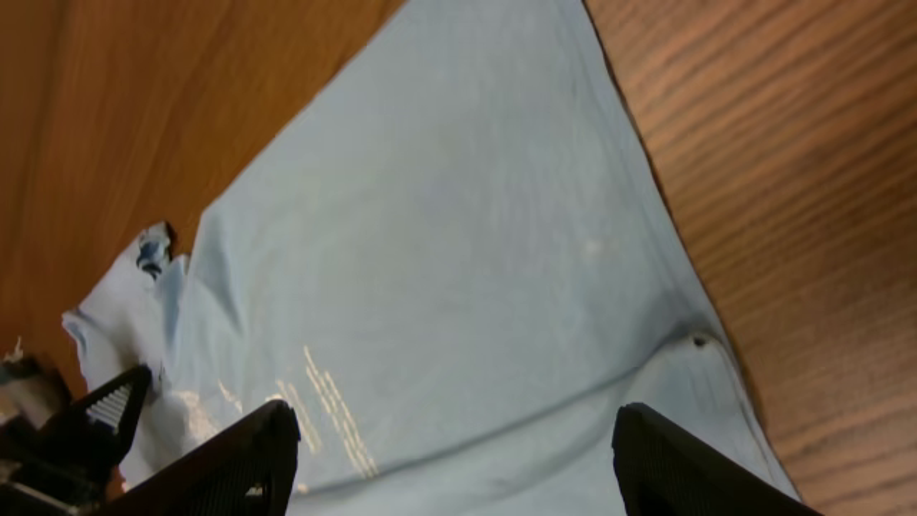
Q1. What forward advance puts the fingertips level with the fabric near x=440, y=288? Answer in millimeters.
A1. 165

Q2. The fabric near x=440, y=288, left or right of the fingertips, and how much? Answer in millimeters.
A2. 9 left

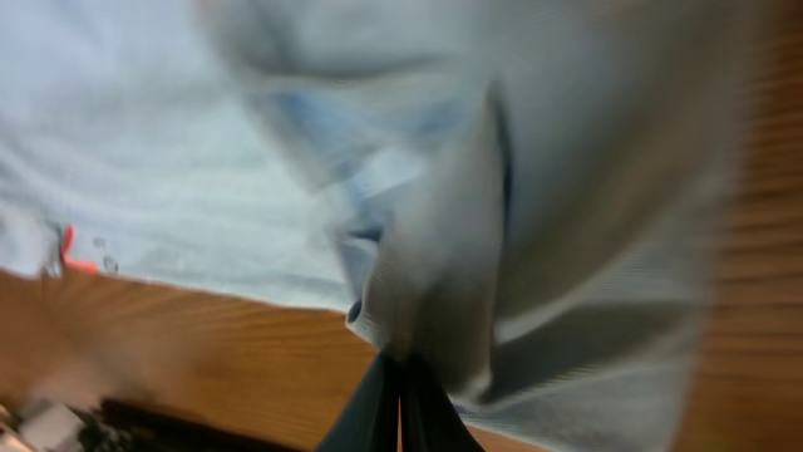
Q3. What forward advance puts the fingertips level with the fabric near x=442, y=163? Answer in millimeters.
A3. 54

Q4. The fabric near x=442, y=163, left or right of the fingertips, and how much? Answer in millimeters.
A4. 14 right

